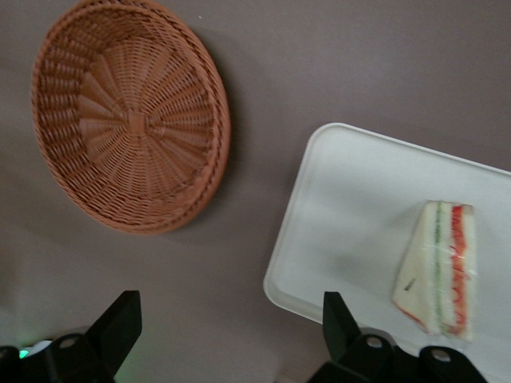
how much do we shift the wrist sideways to center the fingers on the sandwich at <441, 267> Answer: right: 0.202m
how much do we shift the wrist sideways to center the fingers on the basket at <132, 120> Answer: left: 0.160m
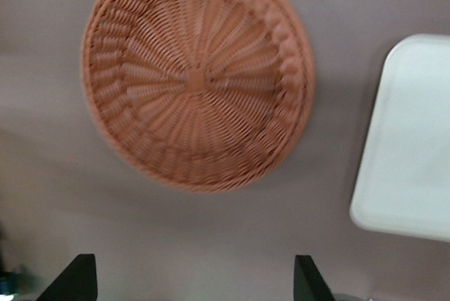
how much do we shift the wrist sideways to center the fingers on the basket at <195, 68> Answer: left: 0.023m
how much do we shift the wrist sideways to center the fingers on the tray at <428, 137> Answer: right: 0.280m
